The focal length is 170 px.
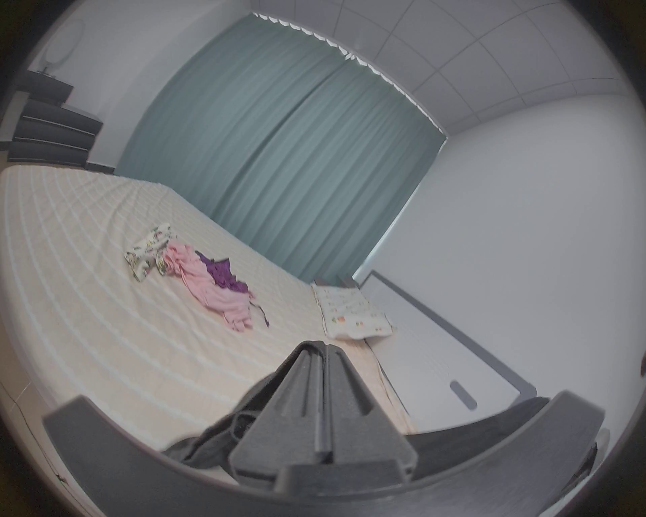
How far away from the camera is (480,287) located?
0.664 m

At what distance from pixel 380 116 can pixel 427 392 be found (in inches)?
95.69

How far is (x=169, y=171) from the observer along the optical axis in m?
1.375

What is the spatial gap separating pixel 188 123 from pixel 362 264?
251.8cm

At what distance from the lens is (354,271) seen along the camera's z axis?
1970mm

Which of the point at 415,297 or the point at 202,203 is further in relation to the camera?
the point at 202,203

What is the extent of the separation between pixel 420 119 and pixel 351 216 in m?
1.598

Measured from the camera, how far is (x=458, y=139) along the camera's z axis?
151.5 cm

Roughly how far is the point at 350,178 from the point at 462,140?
146.6cm

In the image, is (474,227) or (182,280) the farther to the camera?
(474,227)

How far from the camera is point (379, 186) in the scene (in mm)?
1772

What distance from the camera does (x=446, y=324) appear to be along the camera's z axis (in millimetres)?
714

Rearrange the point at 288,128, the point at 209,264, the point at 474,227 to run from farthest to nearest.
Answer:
the point at 288,128 > the point at 474,227 > the point at 209,264

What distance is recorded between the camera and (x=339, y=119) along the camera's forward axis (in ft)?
5.060

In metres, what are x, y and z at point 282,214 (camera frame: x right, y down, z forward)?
(-0.393, -0.446, 1.694)

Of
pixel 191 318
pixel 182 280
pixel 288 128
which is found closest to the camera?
pixel 191 318

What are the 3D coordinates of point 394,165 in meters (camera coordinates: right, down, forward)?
(0.820, -1.053, 1.739)

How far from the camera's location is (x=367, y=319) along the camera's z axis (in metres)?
1.014

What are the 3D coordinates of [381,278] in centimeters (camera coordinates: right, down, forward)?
(50.1, 16.8, 142.0)

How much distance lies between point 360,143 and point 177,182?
78.82 inches

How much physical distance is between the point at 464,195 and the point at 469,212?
0.236 metres

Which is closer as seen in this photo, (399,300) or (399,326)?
(399,326)

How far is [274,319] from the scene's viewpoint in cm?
73.7
